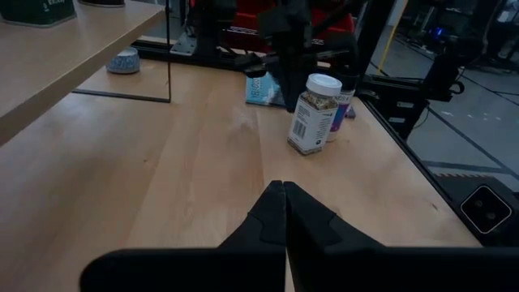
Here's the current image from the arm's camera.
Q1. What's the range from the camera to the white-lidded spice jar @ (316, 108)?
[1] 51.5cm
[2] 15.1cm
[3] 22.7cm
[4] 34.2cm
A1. 4

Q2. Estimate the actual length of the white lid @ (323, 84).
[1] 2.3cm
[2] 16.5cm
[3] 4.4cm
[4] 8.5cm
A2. 3

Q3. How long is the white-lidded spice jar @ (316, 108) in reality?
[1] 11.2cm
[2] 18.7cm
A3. 1

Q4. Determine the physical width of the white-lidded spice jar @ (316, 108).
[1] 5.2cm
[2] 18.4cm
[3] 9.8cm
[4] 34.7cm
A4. 1

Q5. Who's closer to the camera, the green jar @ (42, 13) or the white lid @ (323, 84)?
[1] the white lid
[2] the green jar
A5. 2

